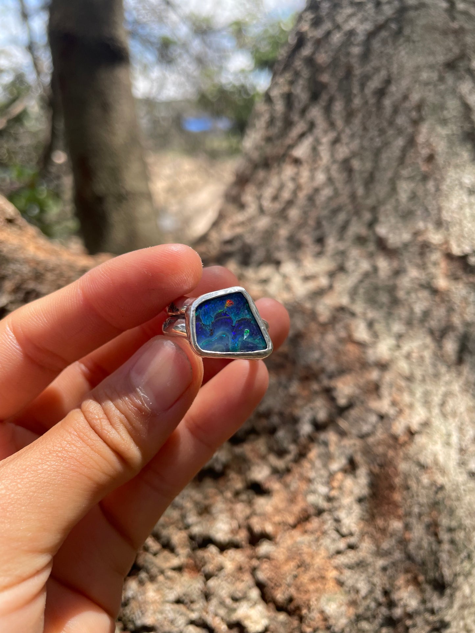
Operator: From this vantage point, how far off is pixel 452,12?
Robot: 16.2 cm
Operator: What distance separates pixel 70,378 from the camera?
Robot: 12.7 cm
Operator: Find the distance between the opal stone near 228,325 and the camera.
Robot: 11.1 cm
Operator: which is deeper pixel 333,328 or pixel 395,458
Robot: Pixel 333,328
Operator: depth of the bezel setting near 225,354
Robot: 10.7 cm
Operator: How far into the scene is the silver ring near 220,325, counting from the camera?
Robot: 11.0 cm
